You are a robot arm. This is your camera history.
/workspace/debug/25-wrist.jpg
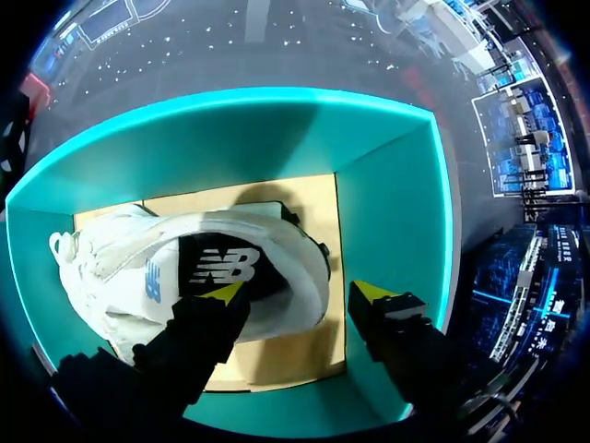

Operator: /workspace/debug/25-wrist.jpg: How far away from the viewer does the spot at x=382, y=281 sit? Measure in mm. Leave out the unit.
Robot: 140
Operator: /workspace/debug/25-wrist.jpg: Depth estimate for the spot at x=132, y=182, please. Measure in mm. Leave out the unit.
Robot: 100
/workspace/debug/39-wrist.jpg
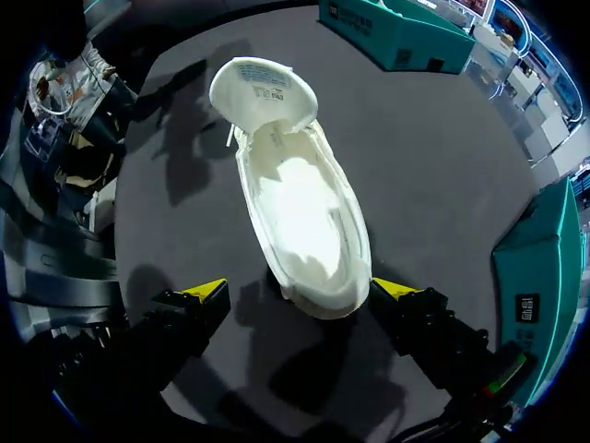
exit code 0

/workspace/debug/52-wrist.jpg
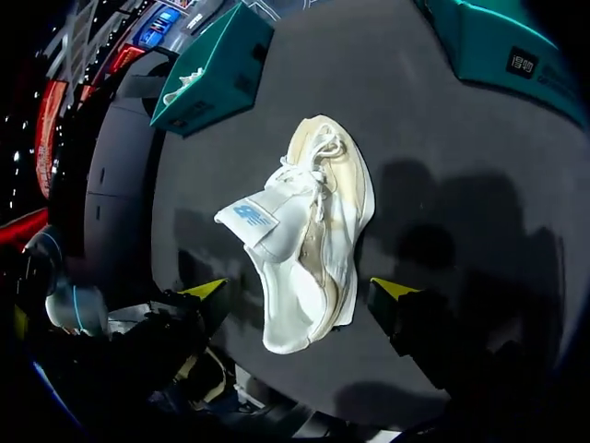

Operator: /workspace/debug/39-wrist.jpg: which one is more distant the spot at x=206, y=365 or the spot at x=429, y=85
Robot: spot at x=429, y=85
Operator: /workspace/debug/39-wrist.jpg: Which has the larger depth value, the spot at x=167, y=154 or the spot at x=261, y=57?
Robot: spot at x=261, y=57
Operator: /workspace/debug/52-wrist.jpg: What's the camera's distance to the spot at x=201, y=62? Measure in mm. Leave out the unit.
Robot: 491
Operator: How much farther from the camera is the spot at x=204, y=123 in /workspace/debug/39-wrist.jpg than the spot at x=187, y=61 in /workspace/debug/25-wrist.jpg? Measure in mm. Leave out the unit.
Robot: 118
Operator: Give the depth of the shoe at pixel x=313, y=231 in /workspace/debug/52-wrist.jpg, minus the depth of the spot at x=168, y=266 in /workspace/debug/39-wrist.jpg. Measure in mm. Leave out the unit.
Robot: -58
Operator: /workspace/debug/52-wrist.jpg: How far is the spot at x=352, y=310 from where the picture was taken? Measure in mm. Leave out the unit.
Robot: 231
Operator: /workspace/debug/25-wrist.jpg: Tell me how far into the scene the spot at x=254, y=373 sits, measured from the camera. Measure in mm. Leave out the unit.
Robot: 183
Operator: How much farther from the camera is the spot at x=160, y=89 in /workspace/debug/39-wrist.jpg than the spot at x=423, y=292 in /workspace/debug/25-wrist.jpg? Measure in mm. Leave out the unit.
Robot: 259
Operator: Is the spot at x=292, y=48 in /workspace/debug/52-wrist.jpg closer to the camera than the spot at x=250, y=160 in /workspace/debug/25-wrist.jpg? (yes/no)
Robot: No.
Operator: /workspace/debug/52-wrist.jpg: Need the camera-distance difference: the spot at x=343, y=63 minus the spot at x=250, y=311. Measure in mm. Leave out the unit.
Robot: -74
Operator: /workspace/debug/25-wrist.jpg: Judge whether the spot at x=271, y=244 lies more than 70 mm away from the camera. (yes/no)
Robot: Yes.
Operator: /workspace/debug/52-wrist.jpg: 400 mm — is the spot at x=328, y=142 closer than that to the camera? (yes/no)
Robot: Yes.
